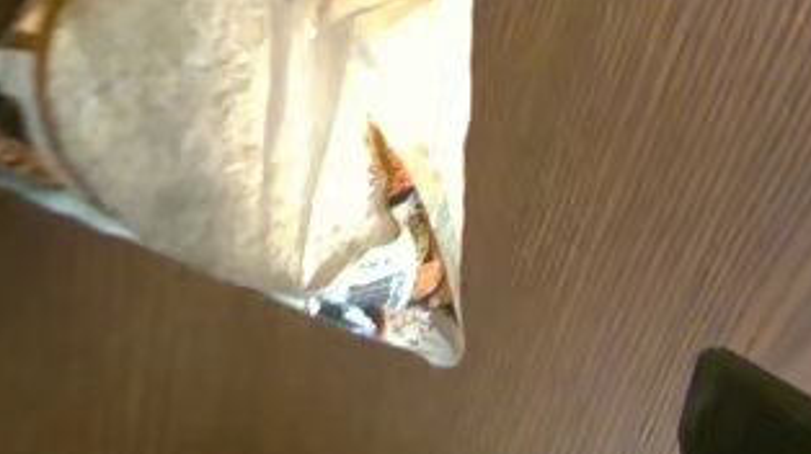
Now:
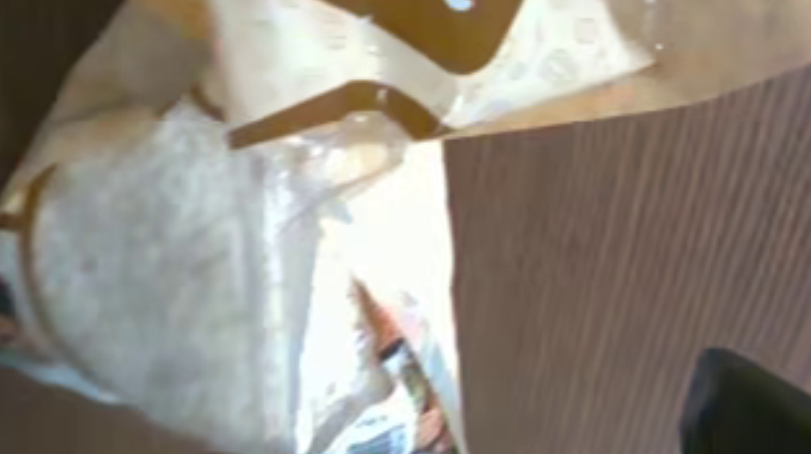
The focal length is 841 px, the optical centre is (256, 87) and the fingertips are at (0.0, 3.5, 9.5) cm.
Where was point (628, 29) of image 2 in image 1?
out of view
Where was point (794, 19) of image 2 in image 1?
out of view
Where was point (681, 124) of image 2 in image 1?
out of view
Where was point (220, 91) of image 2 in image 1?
out of view
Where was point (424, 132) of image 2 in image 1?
out of view
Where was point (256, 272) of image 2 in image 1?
[275, 104]
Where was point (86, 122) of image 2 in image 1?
out of view
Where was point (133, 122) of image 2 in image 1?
out of view
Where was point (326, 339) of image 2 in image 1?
[338, 180]
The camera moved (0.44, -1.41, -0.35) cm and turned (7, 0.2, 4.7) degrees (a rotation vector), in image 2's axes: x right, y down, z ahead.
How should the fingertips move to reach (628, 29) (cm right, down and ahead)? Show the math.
Same point in image 1: out of view, so can't triangulate
Estimated depth ≈ 13.5 cm
Right of the camera = (x − centre x) × depth ÷ focal length = (628 − 256) × 13.5 ÷ 841 = 6.0 cm
Down from the camera = (y − centre y) × depth ÷ focal length = (29 − 87) × 13.5 ÷ 841 = -0.9 cm
From the fingertips = (right, down, depth) − fingertips = (6.0, -0.9, 13.5) − (0.0, 3.5, 9.5) = (6.0, -4.4, 4.0) cm
Is that point where the fingertips would close? no
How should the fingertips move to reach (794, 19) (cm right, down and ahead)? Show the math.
Same point in image 1: out of view, so can't triangulate
Estimated depth ≈ 11.9 cm
Right of the camera = (x − centre x) × depth ÷ focal length = (794 − 256) × 11.9 ÷ 841 = 7.6 cm
Down from the camera = (y − centre y) × depth ÷ focal length = (19 − 87) × 11.9 ÷ 841 = -1.0 cm
From the fingertips = (right, down, depth) − fingertips = (7.6, -1.0, 11.9) − (0.0, 3.5, 9.5) = (7.6, -4.5, 2.4) cm
Is that point where the fingertips would close? no
